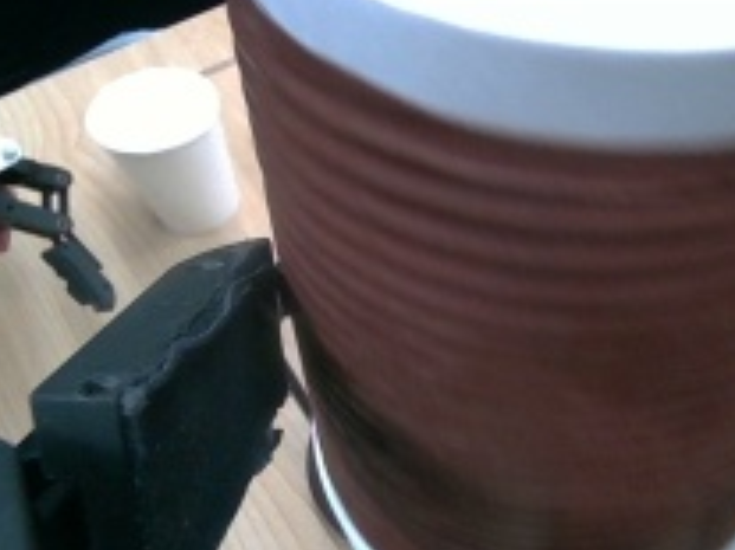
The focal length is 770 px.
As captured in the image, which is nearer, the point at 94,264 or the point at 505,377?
the point at 505,377

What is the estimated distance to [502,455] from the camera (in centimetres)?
7.6

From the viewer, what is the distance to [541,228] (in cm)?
6.5

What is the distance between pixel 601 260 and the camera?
0.216ft

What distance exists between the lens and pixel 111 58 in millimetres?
667

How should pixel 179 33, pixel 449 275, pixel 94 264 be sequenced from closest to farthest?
pixel 449 275, pixel 94 264, pixel 179 33

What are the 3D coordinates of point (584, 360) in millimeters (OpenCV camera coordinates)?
(22, 9, 75)

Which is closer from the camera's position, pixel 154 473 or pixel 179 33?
pixel 154 473

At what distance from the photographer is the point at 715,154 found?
0.058 meters

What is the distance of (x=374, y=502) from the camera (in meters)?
0.098

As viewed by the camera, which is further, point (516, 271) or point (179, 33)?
point (179, 33)

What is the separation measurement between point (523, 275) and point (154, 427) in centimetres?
3.4

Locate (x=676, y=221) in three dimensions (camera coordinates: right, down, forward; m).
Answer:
(0.026, -0.005, 0.063)

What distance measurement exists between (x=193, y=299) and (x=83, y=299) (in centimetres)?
35.8

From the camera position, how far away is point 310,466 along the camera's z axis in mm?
430

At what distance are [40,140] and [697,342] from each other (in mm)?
620

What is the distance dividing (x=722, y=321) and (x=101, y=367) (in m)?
0.057

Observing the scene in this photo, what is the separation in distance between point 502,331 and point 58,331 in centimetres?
48.9

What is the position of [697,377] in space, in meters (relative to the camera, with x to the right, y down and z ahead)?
(0.035, 0.011, 0.077)

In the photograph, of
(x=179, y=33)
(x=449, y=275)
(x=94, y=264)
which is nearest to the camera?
(x=449, y=275)

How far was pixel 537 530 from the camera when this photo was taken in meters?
0.098

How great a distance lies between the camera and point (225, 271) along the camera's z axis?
8.8 centimetres
